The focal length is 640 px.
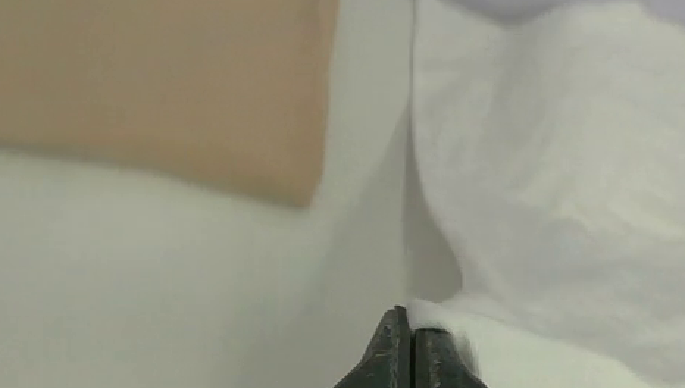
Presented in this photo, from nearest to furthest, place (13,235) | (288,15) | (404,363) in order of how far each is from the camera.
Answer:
1. (404,363)
2. (13,235)
3. (288,15)

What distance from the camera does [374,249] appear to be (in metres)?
0.48

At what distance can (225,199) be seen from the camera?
462mm

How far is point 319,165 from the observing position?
478 millimetres

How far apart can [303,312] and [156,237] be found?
10.9cm

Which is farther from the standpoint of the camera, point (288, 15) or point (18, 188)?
point (288, 15)

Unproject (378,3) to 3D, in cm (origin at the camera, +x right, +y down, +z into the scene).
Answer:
(3.7, -18.1, 62.7)

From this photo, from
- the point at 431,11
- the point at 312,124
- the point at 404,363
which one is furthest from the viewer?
the point at 431,11

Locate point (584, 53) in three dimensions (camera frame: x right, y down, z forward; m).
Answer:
(0.229, -0.133, 0.589)

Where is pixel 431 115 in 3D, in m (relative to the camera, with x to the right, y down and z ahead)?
(0.078, -0.067, 0.551)

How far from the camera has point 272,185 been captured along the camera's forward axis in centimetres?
46.0

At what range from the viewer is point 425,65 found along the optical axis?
586mm

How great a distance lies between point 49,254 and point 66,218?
0.089ft

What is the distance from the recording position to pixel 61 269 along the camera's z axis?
40.6 cm

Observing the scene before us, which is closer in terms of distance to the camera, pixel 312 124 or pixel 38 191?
pixel 38 191

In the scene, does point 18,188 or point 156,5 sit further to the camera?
point 156,5

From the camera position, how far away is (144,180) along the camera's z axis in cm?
45.2

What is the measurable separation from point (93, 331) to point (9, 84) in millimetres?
169

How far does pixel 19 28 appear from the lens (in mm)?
464

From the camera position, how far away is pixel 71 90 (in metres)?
0.45

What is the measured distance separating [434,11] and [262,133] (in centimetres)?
25.3

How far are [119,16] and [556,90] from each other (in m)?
0.36

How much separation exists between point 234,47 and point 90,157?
0.15m
